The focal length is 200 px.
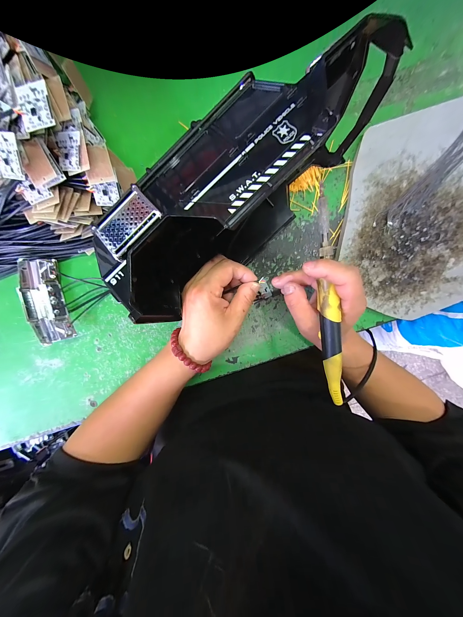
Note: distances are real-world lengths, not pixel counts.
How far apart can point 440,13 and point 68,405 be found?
2.249 feet

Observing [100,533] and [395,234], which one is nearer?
[100,533]

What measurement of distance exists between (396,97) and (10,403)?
0.644 m

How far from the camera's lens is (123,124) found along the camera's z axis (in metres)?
0.239

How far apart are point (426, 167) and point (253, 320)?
298mm

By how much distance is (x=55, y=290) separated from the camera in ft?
0.809

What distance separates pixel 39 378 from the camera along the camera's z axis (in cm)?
26.5

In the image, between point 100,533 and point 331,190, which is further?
point 331,190

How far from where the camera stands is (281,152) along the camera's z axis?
0.142 metres

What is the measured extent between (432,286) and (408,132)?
0.657 feet

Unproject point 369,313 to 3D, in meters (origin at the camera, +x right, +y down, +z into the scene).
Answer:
(0.198, 0.008, 0.289)

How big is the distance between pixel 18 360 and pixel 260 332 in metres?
0.321

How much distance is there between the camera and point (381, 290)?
27.4cm

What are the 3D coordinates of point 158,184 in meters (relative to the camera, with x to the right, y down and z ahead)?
(-0.056, -0.094, 0.154)

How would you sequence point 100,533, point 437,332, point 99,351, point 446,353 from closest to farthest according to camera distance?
point 100,533 < point 99,351 < point 437,332 < point 446,353

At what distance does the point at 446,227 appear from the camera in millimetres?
272

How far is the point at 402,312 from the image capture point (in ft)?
0.923

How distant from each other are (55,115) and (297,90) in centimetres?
20.7

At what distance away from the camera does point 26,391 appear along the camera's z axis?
26.6 centimetres

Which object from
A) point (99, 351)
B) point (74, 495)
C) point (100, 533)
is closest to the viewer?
point (100, 533)

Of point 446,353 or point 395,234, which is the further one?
point 446,353

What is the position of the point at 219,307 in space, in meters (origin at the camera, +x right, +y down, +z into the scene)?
(-0.012, -0.001, 0.199)

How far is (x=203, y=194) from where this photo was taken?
147mm
